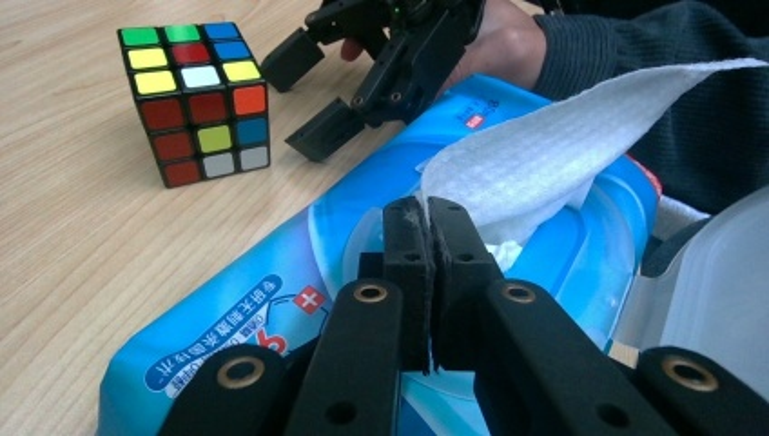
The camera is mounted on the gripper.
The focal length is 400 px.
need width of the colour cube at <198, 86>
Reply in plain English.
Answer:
The colour cube at <198, 86> measures 5.5 cm across.
